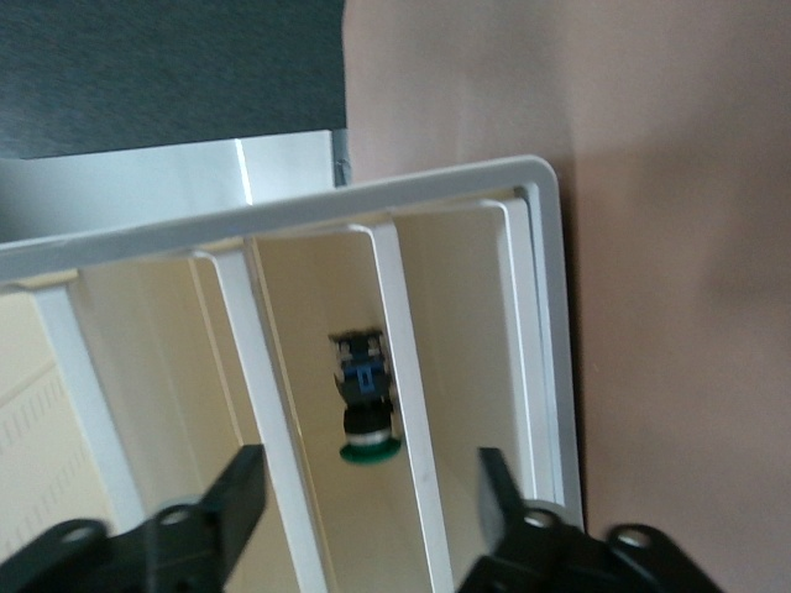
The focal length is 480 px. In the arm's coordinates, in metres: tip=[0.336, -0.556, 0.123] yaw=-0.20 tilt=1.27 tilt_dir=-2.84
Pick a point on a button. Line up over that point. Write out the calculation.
Button: pixel (367, 408)
Spot straight below the gripper: (663, 390)
Error right in the image: about -0.091 m
Error up in the image: about -0.057 m
Image right, in the arm's axes = (cos(yaw), sin(yaw)) = (cos(-0.20), sin(-0.20)) = (0.980, -0.199)
Image up, in the arm's axes = (-sin(yaw), cos(yaw)) = (0.199, 0.980)
Move = error right * image right + error up * image up = -0.091 * (0.980, -0.199) + (-0.057) * (0.199, 0.980) = (-0.101, -0.038) m
Target = tip + move = (0.336, -0.556) + (-0.101, -0.038) = (0.235, -0.594) m
Length of the move = sqrt((-0.101)^2 + (-0.038)^2) = 0.108 m
Lined up before the move (within 0.02 m)? 0.108 >= 0.02, so no
